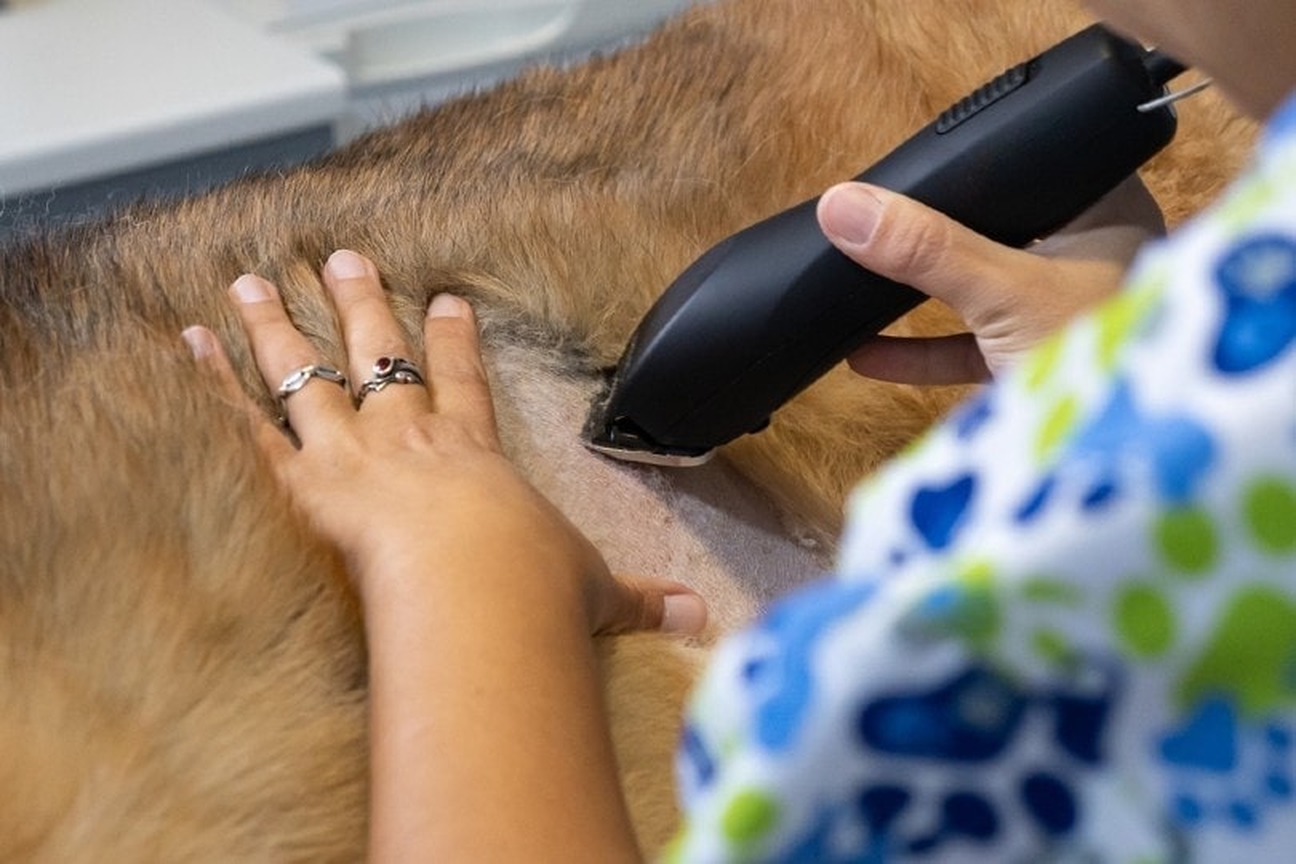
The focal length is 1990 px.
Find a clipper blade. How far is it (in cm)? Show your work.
Pixel: (631, 436)
Endpoints: (589, 413), (695, 466)
Apparent span = sqrt((695 - 589)**2 + (466 - 413)**2) = 119 px
Real span ~ 3.3 cm
Depth = focal length * real span / apparent span = 1990 * 3.3 / 119 = 55.2 cm
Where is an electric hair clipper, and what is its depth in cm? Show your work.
Pixel: (844, 304)
Endpoints: (589, 444), (1170, 60)
Apparent span = sqrt((1170 - 589)**2 + (444 - 60)**2) = 696 px
Real span ~ 18.2 cm
Depth = focal length * real span / apparent span = 1990 * 18.2 / 696 = 52.0 cm
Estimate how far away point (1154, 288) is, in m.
0.301
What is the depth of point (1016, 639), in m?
0.299
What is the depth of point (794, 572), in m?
0.564
